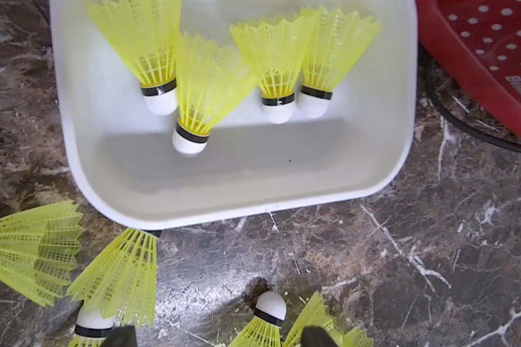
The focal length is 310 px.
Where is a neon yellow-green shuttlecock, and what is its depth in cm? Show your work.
Position in the image: (216, 79)
Edges: (178, 93), (247, 96)
Apparent size = sqrt((247 - 178)^2 + (96 - 93)^2) = 69 px
Actual size: about 4.7 cm
Distance from the camera = focal length * actual size / apparent size = 310 * 4.7 / 69 = 21.1 cm
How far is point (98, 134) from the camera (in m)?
0.221
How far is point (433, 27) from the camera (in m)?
0.275
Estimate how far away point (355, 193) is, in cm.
22.6
